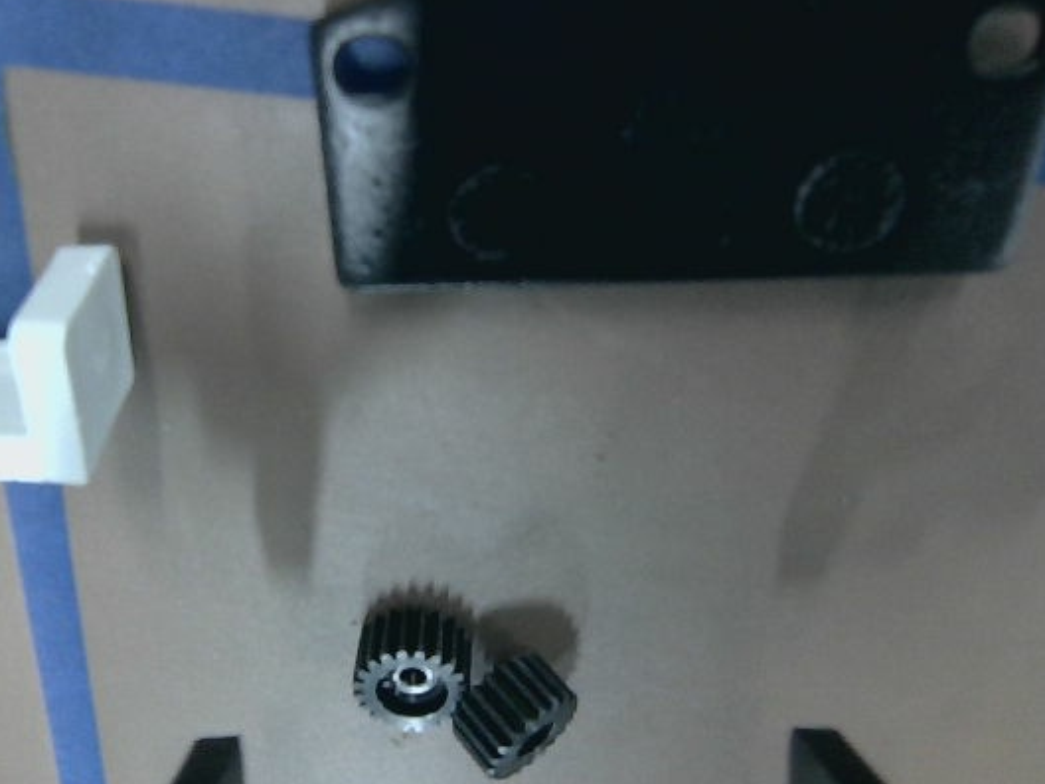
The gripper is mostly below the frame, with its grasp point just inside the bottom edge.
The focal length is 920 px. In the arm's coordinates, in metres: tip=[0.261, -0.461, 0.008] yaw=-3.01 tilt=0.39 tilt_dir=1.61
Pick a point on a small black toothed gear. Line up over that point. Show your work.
Small black toothed gear: pixel (417, 678)
Spot straight below the gripper: (510, 742)
Offset right in the image ≈ -0.017 m
Offset up in the image ≈ 0.006 m
Image right, in the arm's axes = (cos(yaw), sin(yaw)) = (cos(-3.01), sin(-3.01)) = (-0.991, -0.131)
Image up, in the arm's axes = (-sin(yaw), cos(yaw)) = (0.131, -0.991)
Move = offset right * image right + offset up * image up = -0.017 * (-0.991, -0.131) + 0.006 * (0.131, -0.991) = (0.018, -0.004) m
New position = tip + move = (0.261, -0.461) + (0.018, -0.004) = (0.279, -0.465) m
Length of the move = sqrt(0.018^2 + (-0.004)^2) = 0.018 m
Already lined up (within 0.02 m)? 0.018 < 0.02, so yes
